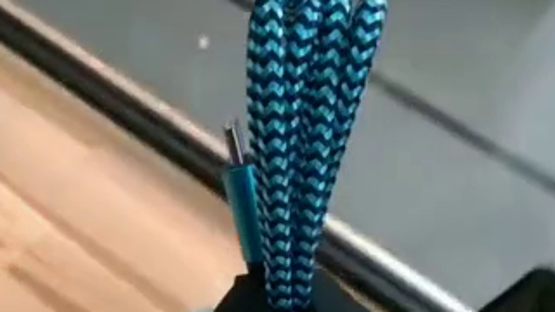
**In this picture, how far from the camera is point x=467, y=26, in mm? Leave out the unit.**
2235

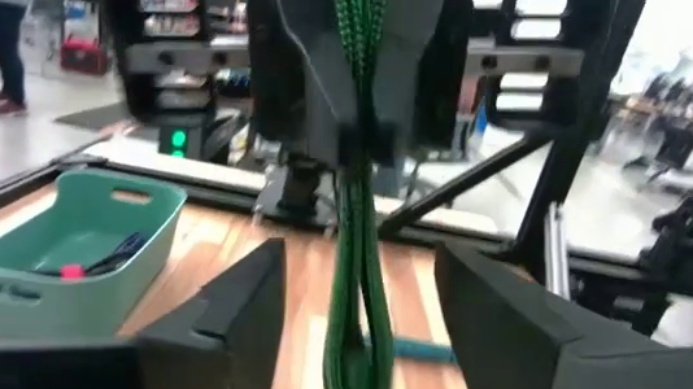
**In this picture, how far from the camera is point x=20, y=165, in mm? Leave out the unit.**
2408

